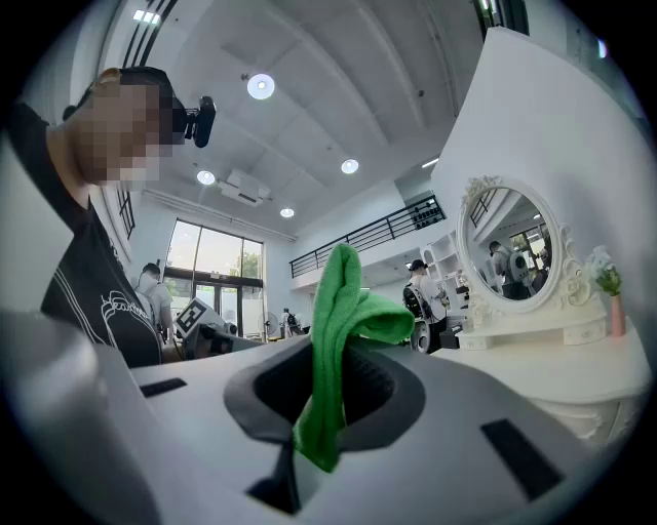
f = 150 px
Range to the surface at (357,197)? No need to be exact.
18 ft

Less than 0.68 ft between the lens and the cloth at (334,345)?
Yes

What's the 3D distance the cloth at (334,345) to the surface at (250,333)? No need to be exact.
19 ft

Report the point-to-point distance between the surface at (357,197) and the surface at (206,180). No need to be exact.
16 ft

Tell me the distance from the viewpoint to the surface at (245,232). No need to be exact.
19 ft

